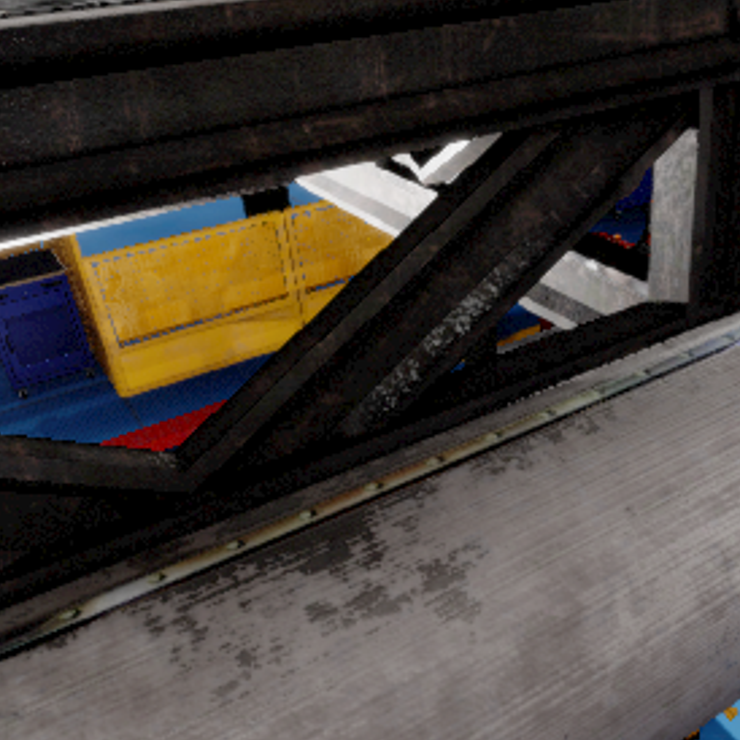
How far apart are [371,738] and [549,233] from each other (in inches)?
32.4

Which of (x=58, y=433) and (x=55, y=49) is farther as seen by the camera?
(x=58, y=433)

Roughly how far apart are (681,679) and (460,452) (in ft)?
1.17

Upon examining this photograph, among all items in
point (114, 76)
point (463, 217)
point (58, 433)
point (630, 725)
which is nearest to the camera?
point (630, 725)

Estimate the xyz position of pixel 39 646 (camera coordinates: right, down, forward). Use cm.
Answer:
(-29, 25, 82)

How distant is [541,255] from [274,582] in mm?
706

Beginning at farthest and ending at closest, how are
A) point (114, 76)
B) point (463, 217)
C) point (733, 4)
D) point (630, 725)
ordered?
point (733, 4) > point (463, 217) > point (114, 76) > point (630, 725)

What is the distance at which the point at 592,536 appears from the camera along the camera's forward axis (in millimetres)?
906

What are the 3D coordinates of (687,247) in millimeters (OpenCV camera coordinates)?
(562, -214, 1451)

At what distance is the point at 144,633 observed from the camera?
0.82 m

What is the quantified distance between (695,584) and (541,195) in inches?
25.7

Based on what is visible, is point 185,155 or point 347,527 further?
point 185,155

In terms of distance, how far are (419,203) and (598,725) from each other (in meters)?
1.84

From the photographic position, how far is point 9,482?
1.10 meters

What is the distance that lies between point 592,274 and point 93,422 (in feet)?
25.5

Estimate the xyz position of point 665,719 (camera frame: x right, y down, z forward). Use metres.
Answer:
(0.33, 0.39, 0.92)

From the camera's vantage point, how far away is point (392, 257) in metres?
1.24

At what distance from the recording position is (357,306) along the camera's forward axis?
1.21 m

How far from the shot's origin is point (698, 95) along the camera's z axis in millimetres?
1329

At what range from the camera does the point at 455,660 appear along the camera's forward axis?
0.82 metres

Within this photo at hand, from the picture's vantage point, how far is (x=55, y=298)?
925 centimetres

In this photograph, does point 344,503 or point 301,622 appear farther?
point 344,503

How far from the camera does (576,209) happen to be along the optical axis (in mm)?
1335
